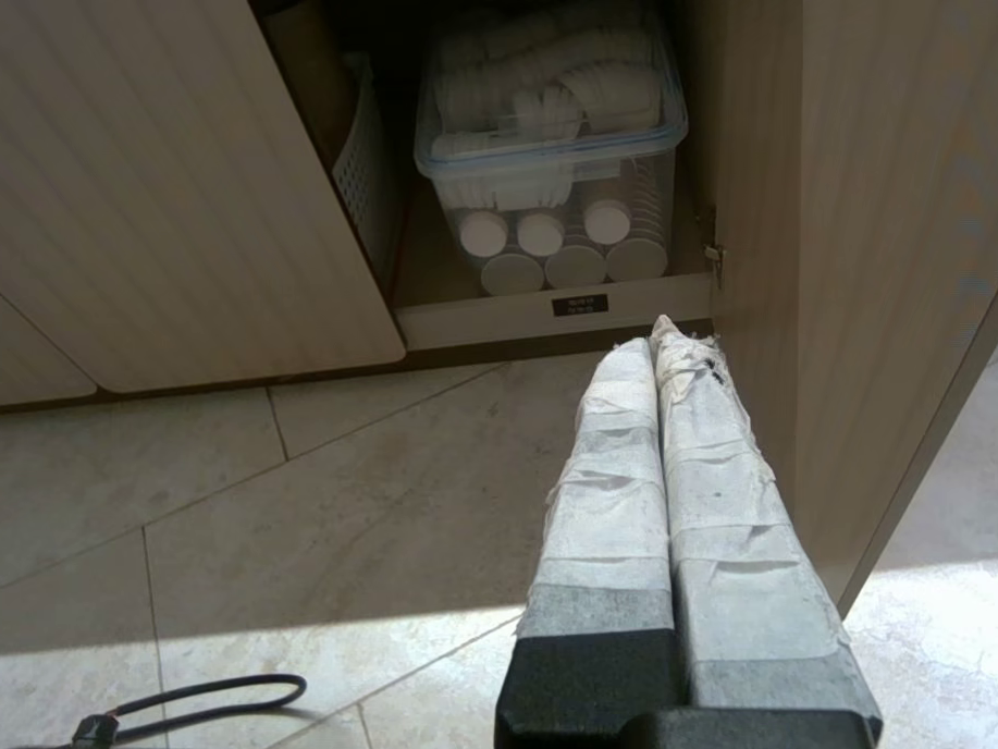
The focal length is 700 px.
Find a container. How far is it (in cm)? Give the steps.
Location: (553, 107)
Edge pixels: (416, 162), (685, 131)
Size in the image = √((685 − 416)² + (162 − 131)²) = 271 px
Physical size ≈ 29.2 cm
Depth = focal length × physical size / size in the image = 700 × 29.2 / 271 = 75.4 cm
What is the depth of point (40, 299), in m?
0.791
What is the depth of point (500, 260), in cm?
86.9
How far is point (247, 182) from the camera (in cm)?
68.8
